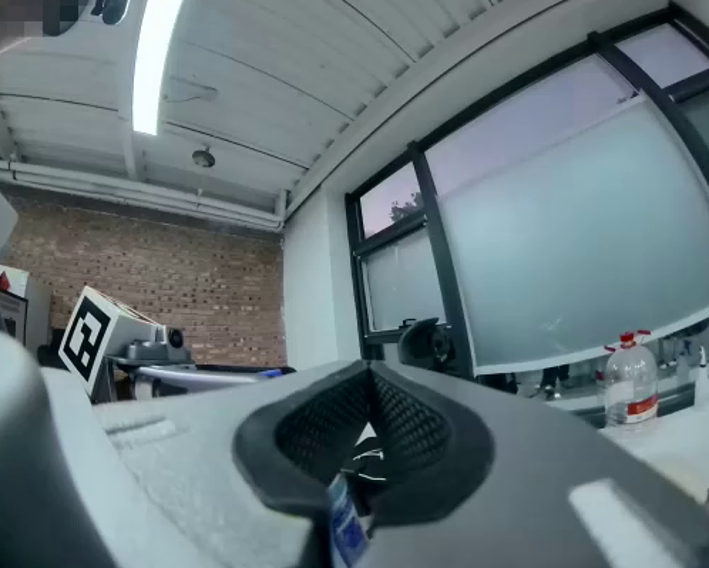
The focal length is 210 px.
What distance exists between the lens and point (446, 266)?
1310 millimetres

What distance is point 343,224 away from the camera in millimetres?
2083

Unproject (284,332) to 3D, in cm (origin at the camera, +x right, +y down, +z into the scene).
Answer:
(-84.9, 59.2, 256.0)

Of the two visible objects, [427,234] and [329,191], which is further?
[329,191]

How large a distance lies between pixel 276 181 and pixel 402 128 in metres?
1.51

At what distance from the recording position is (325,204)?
1992 mm

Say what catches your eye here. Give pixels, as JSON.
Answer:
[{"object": "thin blue-and-white strip", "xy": [345, 527]}]

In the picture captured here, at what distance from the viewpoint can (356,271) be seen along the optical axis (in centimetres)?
200.5

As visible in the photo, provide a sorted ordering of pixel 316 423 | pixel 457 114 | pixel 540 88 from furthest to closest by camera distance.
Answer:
1. pixel 457 114
2. pixel 540 88
3. pixel 316 423

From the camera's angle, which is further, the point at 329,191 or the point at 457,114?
the point at 329,191

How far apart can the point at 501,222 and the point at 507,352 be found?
2.564ft

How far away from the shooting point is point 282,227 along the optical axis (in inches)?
99.04

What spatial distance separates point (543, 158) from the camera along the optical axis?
847 millimetres

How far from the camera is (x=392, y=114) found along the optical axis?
130.5cm

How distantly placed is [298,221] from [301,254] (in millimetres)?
439

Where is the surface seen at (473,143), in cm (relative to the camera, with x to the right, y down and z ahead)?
(83.8, -98.7, 118.5)

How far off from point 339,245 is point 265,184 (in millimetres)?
1190

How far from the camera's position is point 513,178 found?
1.01m
